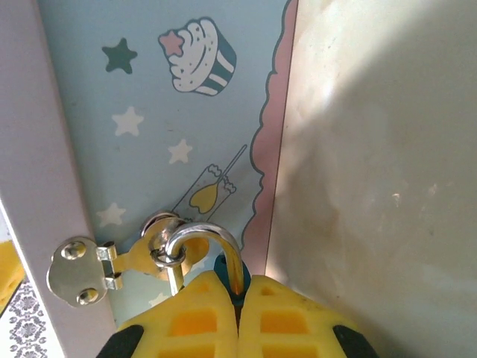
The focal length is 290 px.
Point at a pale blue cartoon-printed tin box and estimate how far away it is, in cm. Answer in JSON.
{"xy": [173, 86], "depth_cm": 7.2}
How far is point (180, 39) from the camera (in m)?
0.068
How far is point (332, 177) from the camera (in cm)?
7.4
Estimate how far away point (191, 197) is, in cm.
8.8
